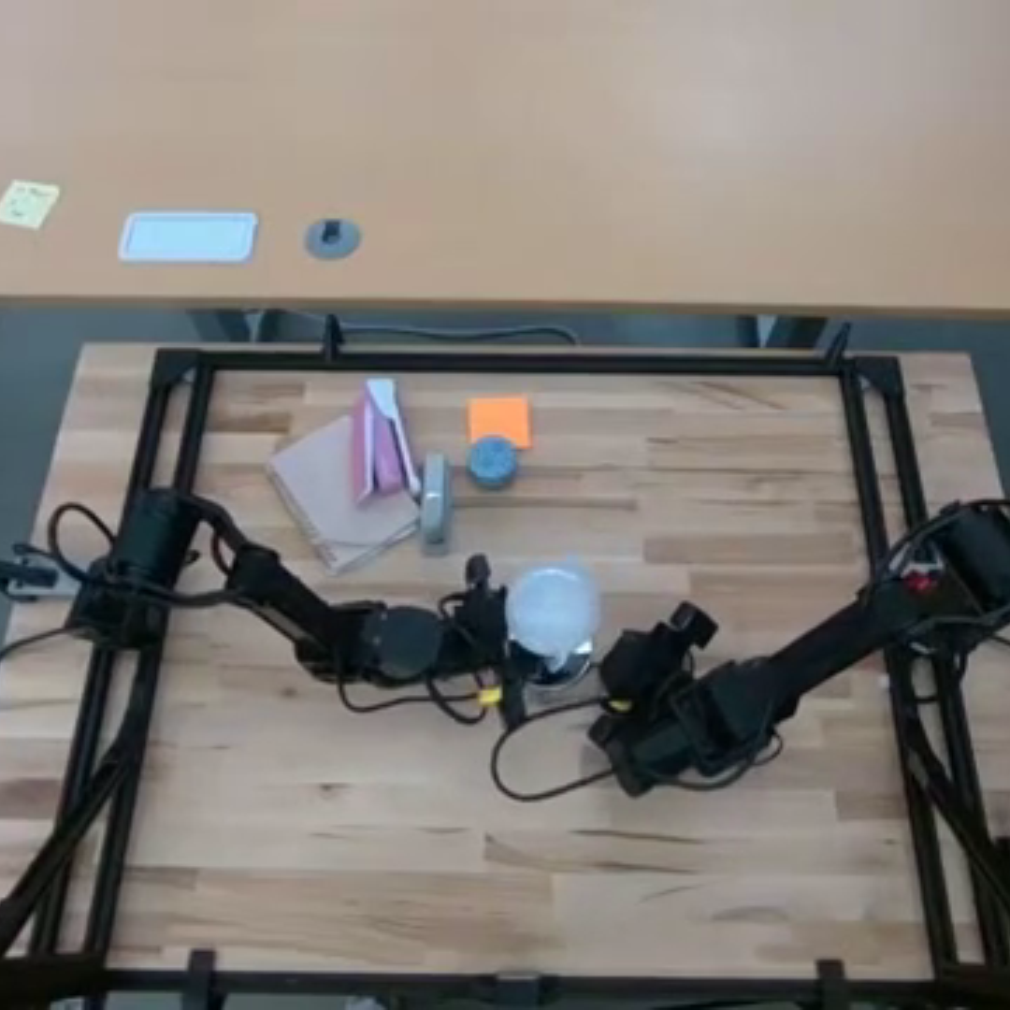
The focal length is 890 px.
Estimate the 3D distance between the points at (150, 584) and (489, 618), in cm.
31.6
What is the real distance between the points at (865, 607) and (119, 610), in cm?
70.1
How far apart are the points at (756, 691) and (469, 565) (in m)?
0.329
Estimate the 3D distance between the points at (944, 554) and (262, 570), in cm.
55.2
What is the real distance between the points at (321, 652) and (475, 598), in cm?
15.8
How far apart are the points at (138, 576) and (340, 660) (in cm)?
23.8
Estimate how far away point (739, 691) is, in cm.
79.9
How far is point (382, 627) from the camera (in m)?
0.838
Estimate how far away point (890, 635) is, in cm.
68.5
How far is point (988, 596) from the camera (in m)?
0.672
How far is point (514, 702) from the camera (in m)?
0.891
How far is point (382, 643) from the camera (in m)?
0.832
